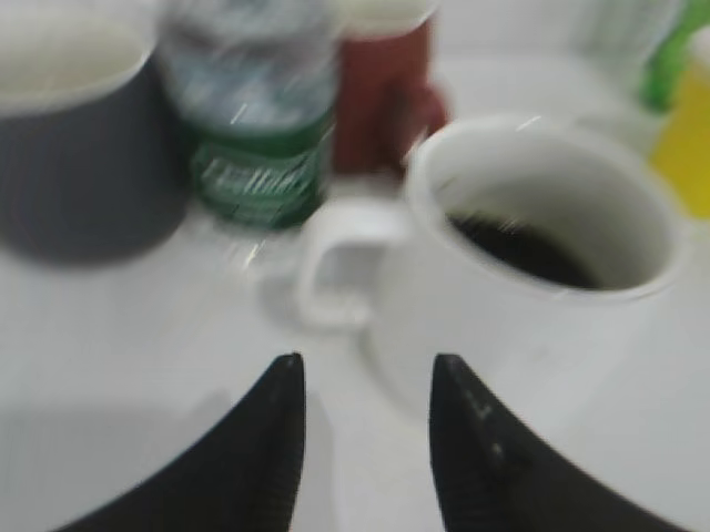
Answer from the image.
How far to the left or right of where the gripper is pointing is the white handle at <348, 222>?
5 mm to the left
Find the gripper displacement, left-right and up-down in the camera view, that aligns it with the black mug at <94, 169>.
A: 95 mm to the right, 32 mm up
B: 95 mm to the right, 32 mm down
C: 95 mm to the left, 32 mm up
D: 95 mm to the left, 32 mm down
C
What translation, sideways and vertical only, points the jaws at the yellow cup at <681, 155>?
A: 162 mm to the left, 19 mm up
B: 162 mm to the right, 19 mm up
B
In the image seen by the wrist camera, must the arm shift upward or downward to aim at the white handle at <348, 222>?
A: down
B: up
B
